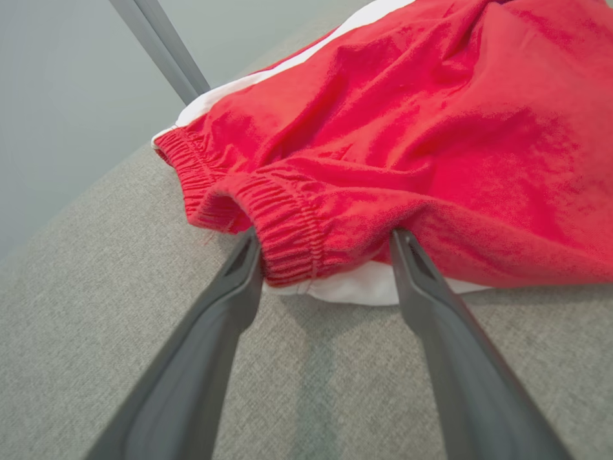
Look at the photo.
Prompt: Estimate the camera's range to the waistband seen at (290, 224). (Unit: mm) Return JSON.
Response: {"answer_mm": 102}

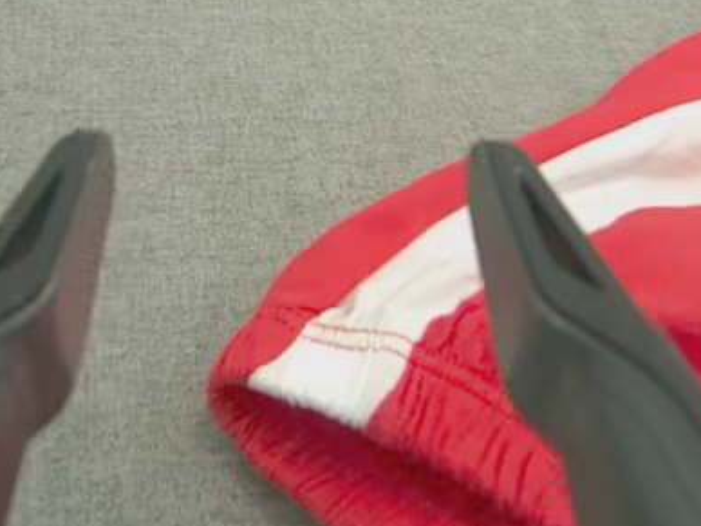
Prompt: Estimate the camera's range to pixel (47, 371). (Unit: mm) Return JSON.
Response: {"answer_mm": 81}

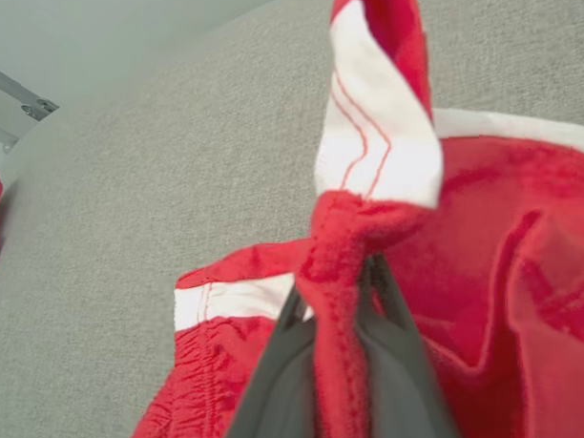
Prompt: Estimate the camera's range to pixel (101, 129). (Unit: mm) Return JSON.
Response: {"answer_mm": 444}

